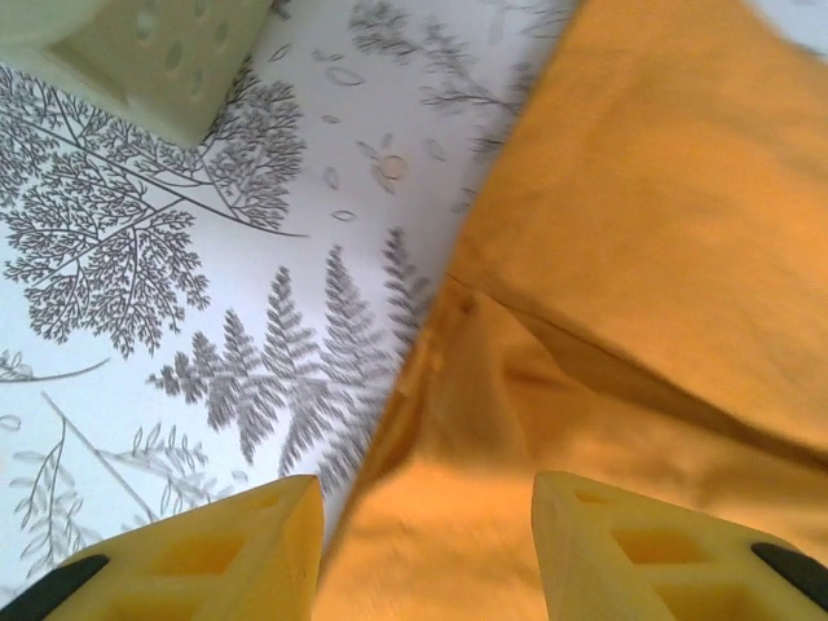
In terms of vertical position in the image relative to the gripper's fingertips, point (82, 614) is further down.
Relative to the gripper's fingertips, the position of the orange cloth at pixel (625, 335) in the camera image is higher.
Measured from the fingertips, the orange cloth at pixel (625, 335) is 9.7 cm away.
